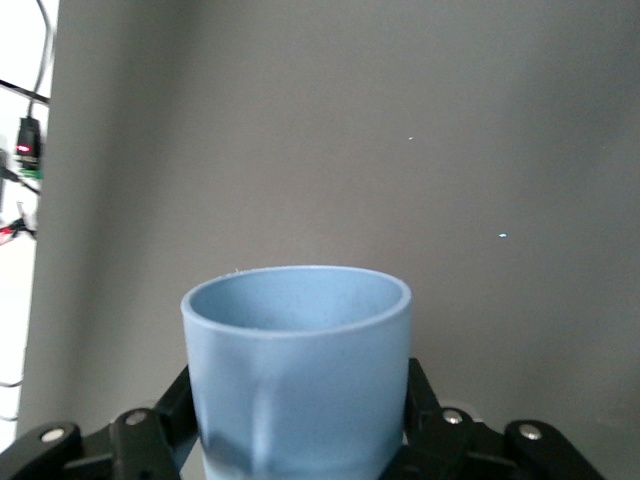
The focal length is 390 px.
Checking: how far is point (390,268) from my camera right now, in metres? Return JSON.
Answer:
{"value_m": 0.481}
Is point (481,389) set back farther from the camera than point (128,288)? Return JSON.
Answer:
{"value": false}
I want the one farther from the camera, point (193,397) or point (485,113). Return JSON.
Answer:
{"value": "point (485,113)"}
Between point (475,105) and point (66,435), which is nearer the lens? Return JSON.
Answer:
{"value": "point (66,435)"}
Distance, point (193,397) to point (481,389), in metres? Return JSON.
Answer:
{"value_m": 0.460}
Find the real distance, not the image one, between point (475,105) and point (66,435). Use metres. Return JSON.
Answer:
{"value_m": 0.439}
